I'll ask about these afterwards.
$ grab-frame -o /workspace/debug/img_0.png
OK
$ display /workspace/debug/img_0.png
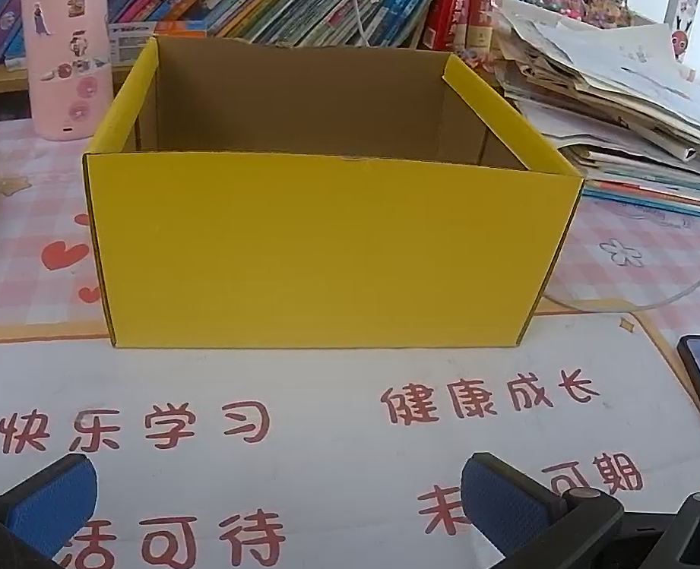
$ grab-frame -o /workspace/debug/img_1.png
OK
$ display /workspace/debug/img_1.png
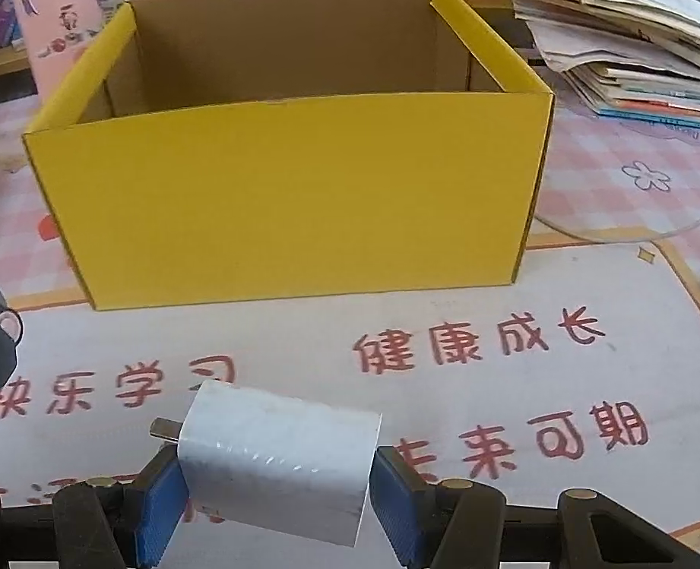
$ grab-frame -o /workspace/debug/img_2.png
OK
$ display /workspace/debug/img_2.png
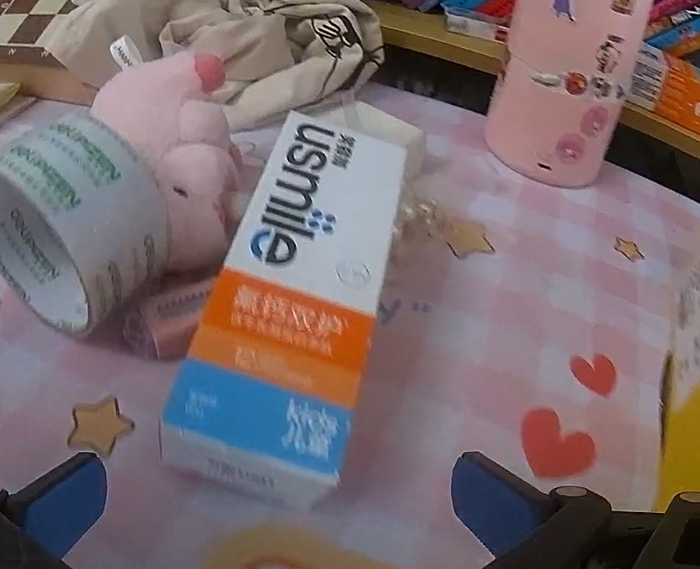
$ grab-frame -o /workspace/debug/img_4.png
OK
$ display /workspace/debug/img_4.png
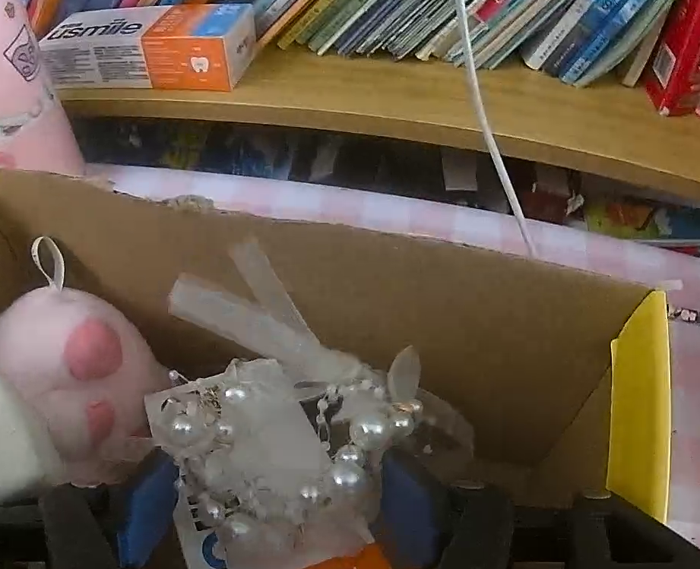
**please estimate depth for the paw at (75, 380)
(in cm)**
Approx. 17.1 cm.

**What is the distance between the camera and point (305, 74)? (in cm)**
Approx. 35.0 cm.

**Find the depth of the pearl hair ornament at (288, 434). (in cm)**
Approx. 13.7 cm.

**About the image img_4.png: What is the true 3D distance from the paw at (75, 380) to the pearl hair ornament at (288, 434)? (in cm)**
Approx. 8.3 cm.

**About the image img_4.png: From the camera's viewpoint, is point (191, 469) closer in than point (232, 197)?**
Yes.

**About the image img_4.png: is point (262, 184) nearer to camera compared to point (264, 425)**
No.

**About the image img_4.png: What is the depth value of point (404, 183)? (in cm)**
Approx. 44.7 cm.

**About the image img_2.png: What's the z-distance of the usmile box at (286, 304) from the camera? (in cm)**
Approx. 17.8 cm.

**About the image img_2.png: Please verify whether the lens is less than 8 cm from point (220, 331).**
No.

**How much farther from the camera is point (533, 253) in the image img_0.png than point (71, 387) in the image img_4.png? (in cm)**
12.9 cm.

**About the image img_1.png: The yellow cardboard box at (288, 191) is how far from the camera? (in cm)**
Approx. 26.5 cm.

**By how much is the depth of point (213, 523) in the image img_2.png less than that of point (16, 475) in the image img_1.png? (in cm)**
5.3 cm.

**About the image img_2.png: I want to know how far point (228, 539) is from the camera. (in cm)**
Approx. 16.9 cm.

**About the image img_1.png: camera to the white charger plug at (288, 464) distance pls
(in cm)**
Approx. 11.7 cm.

